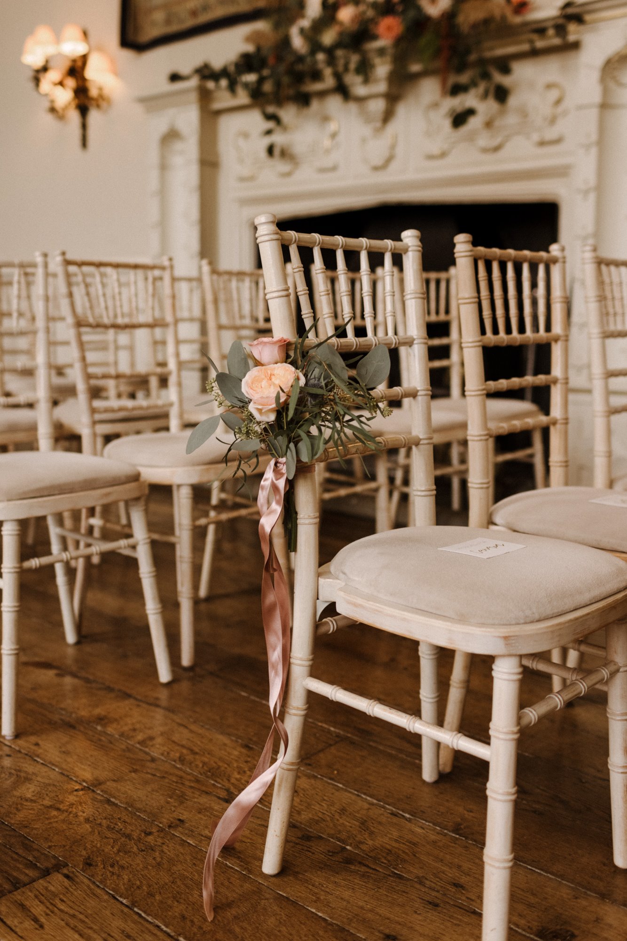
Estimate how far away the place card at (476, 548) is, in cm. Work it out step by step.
Opposite edges: (439, 548), (522, 548)
Real size ≈ 11.5 cm
Apparent size = 522 - 439 = 83 px
Focal length ≈ 840 px
Depth = focal length * real size / apparent size = 840 * 11.5 / 83 = 116.4 cm
